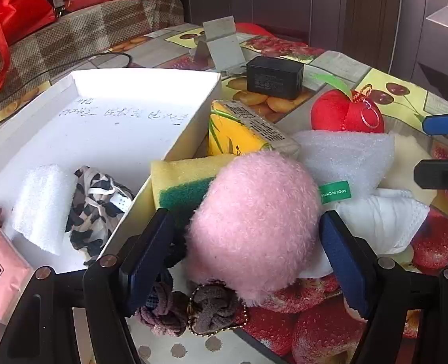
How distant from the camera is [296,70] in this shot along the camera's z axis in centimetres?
24.5

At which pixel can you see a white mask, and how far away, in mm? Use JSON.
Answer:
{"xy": [384, 219], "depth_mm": 112}

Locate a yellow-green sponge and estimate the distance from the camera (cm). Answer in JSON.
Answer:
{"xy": [180, 183], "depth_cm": 12.5}

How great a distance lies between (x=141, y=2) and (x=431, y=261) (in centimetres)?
76.3

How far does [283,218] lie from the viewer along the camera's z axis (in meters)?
0.100

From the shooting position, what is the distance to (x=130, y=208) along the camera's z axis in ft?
0.408

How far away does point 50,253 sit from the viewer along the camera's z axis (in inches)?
5.82

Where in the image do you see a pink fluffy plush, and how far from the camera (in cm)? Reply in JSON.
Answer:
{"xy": [255, 225], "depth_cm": 10.0}

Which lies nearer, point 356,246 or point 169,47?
point 356,246

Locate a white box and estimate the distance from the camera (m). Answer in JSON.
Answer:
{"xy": [98, 128], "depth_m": 0.247}

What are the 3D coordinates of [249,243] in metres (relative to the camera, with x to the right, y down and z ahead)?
(0.011, 0.026, 0.100)

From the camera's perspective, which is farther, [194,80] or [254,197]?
[194,80]

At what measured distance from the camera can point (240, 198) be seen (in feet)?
0.338

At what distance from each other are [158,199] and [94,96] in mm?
266

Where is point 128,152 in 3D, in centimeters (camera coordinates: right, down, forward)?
(-9.3, -2.7, 22.2)

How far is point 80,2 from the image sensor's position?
1.481ft

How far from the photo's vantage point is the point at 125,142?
0.759 ft

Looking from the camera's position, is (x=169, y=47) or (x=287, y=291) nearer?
(x=287, y=291)

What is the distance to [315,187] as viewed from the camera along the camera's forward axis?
0.110m

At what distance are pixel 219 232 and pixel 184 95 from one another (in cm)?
20.4

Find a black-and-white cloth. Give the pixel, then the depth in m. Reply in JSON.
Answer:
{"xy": [96, 207], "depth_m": 0.137}
